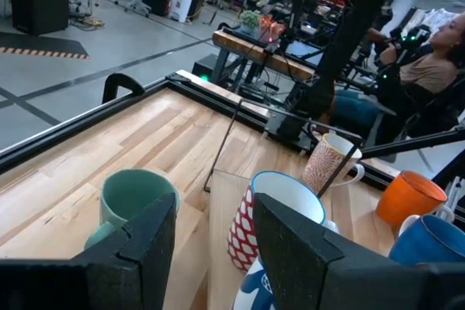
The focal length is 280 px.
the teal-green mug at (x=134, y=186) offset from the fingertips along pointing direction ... 223 millimeters.
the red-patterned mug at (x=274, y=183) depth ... 319 millimeters.
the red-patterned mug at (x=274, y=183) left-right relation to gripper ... Right.
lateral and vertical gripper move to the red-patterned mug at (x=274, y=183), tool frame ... Right by 82 millimeters / down by 82 millimeters.
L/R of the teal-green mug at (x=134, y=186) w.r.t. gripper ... Left.
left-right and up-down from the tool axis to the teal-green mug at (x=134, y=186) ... Left by 85 millimeters / down by 100 millimeters.
